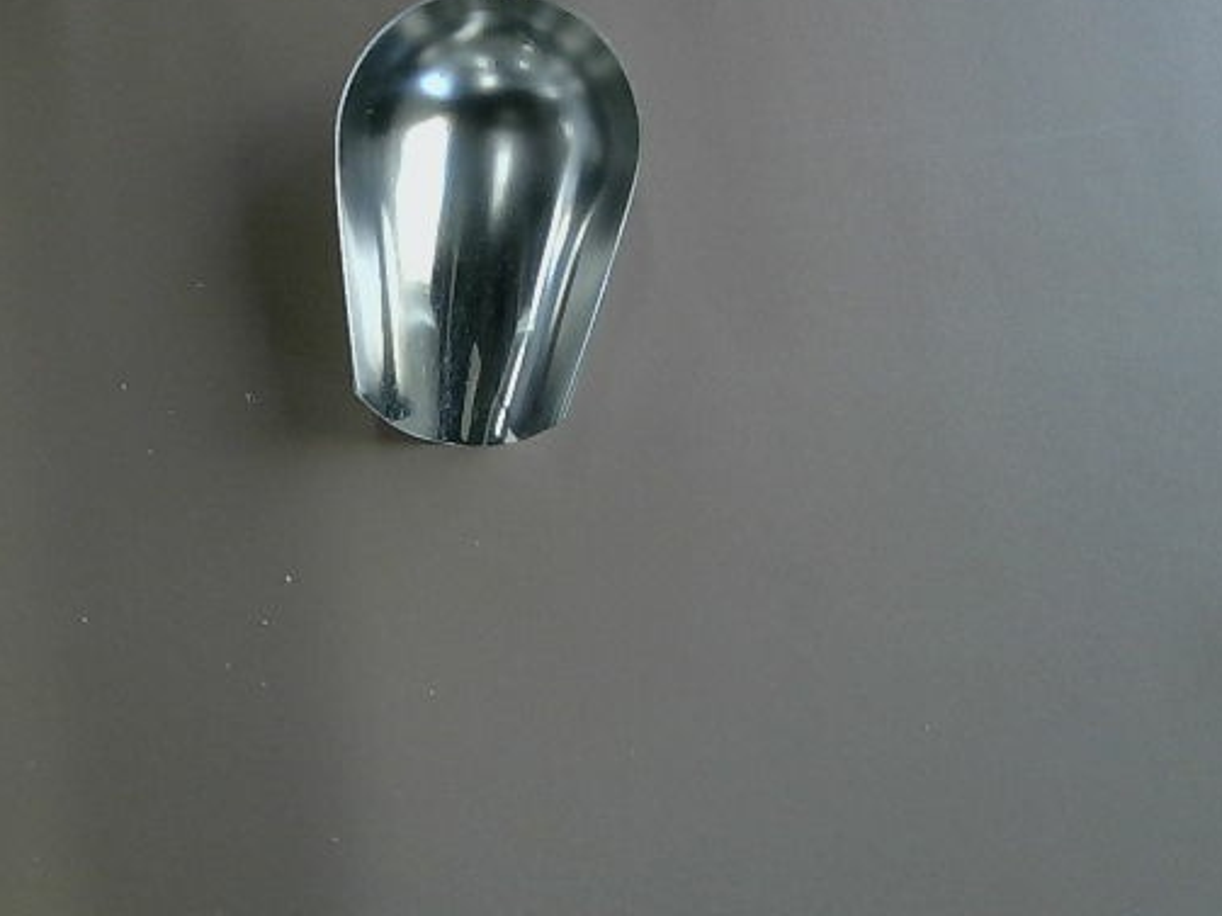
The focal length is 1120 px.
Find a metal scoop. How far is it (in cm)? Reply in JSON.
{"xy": [489, 115], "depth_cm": 37.2}
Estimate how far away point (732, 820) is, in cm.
37.4
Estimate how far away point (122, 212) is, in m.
0.397
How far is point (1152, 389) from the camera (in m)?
0.386
